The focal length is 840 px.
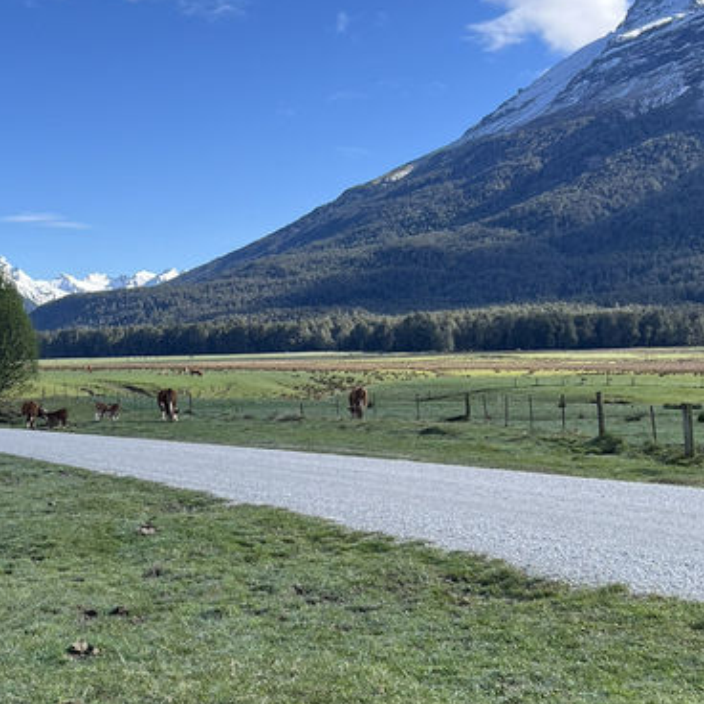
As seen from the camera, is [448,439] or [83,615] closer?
[83,615]

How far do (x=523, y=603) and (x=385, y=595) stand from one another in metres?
1.70

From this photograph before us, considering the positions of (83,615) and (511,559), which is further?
(511,559)

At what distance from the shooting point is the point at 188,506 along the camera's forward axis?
60.0ft

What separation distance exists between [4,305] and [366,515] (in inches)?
1996

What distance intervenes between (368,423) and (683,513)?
93.3 feet

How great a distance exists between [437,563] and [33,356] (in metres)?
55.8

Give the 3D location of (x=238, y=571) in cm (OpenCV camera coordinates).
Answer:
(-171, 324, 1261)

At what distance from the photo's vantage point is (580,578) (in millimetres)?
11683

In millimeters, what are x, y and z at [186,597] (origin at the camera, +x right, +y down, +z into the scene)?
(-2204, 3238, 11189)

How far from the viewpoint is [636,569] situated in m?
12.2

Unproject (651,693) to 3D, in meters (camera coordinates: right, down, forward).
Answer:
(2.45, 2.82, 7.55)

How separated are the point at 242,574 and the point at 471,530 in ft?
14.5

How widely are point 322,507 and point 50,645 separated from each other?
29.9 ft

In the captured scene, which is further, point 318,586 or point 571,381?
point 571,381

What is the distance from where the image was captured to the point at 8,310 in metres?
59.9

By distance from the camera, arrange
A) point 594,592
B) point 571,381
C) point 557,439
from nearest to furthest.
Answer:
point 594,592
point 557,439
point 571,381

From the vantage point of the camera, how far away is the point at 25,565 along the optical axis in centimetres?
1326

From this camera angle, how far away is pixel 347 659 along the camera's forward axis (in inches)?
335

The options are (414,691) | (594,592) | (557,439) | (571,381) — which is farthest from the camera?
(571,381)

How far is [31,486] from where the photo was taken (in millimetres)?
21475

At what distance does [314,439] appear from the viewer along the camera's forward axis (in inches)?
1394

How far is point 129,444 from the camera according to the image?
33.6 meters
